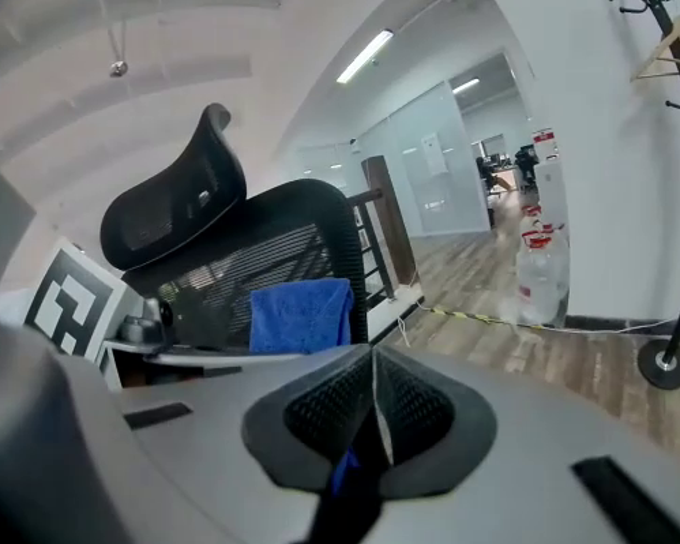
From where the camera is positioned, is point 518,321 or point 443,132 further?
point 443,132

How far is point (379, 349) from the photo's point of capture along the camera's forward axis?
0.333 feet

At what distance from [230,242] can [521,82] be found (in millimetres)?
3178

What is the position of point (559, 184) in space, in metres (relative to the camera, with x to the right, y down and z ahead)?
(1.891, -0.719, 1.089)

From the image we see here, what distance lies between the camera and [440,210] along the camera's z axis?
121.67 inches

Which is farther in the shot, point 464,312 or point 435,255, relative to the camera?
point 435,255

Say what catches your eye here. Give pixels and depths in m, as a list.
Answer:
- cloth (297, 315): 0.164 m

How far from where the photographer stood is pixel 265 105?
244.1 cm

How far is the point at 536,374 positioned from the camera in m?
0.674

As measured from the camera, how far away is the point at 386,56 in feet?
6.536

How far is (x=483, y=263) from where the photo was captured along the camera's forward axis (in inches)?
71.42

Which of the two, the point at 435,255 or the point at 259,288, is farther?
the point at 435,255

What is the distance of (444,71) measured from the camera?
72.68 inches

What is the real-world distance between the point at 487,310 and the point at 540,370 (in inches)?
23.74

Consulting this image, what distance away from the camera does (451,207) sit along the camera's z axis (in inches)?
114.37

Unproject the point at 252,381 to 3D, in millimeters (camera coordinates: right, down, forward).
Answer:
(-35, 42, 76)

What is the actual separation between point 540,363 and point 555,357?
0.086 m

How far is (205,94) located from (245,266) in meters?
4.281
